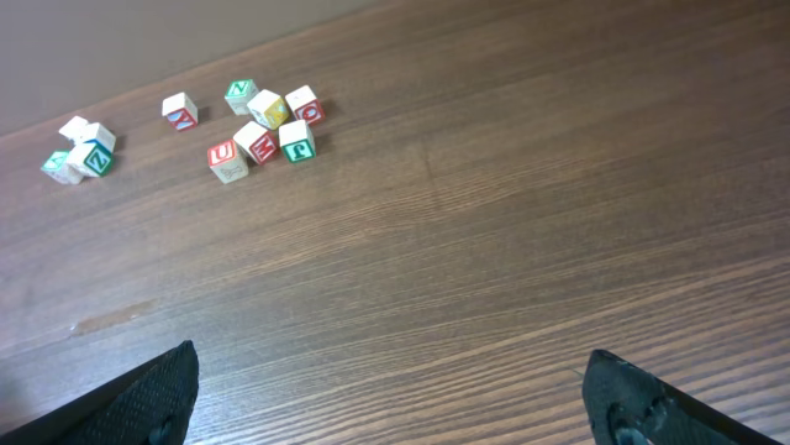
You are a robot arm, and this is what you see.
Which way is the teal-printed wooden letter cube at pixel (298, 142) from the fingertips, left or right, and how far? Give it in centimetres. Should be 10.0 cm to the left.
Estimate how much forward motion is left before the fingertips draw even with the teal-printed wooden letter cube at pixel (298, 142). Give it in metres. Roughly 0.342 m ahead of the tips.
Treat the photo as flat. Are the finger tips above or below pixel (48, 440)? In the photo, the finger tips are above pixel (48, 440).
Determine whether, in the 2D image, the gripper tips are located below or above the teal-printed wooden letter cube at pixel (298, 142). The gripper tips appear below the teal-printed wooden letter cube at pixel (298, 142) in the 2D image.
